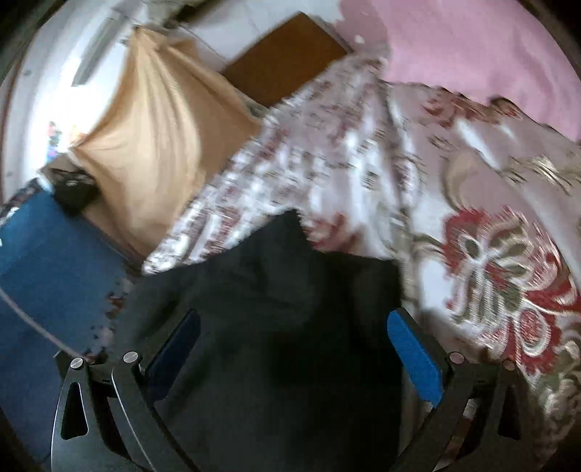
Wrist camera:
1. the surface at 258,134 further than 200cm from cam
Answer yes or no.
No.
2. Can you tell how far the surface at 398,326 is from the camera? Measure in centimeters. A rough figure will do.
9cm.
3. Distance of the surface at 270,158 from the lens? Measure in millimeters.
551mm.
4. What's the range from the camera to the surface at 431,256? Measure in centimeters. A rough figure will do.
11cm.
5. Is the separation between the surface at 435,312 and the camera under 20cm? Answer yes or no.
Yes.
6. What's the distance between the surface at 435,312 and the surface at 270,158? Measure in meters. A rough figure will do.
0.54m.
